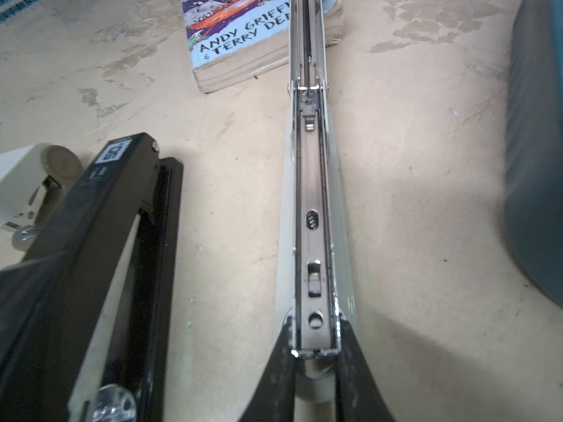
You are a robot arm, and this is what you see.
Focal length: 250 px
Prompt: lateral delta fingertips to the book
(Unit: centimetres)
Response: 6.7 centimeters to the left

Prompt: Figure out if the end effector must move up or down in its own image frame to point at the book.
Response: Up

